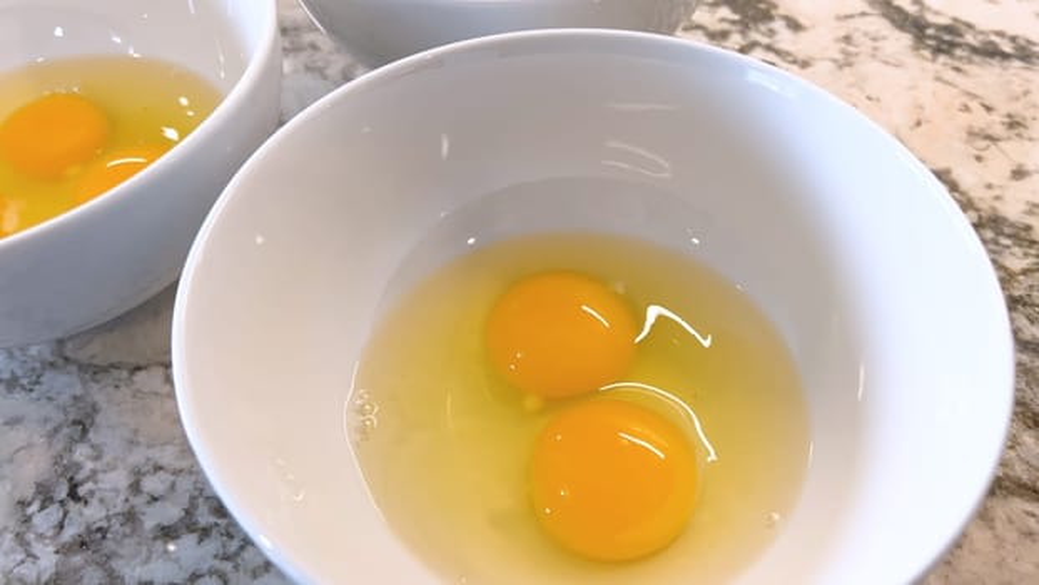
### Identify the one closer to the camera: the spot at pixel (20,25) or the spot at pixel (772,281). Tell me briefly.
Going with the spot at pixel (772,281).

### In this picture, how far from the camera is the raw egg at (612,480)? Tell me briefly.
34.7 cm or so.

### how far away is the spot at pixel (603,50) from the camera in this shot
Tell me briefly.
Depth: 35.0 cm.

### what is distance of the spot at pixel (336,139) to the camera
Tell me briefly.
34.7 cm from the camera.

